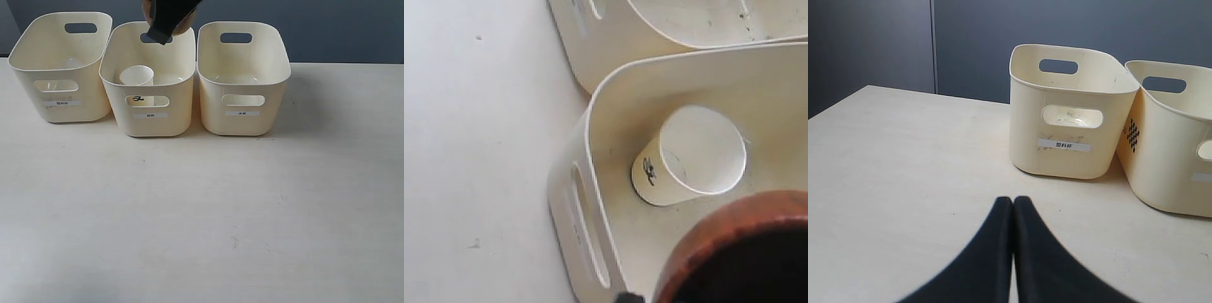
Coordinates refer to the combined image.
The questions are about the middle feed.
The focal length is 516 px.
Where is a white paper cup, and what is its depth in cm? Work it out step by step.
Location: (689, 157)
Edge pixels: (658, 205), (728, 119)
Span in pixels = √((728 - 658)² + (205 - 119)²) = 111 px
Physical span ≈ 9.3 cm
Distance from the camera = focal length × physical span / span in pixels = 516 × 9.3 / 111 = 43.2 cm
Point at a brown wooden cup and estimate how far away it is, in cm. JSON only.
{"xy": [780, 214], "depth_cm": 10.5}
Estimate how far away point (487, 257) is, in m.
0.386
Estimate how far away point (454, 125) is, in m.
0.398
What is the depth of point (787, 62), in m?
0.390
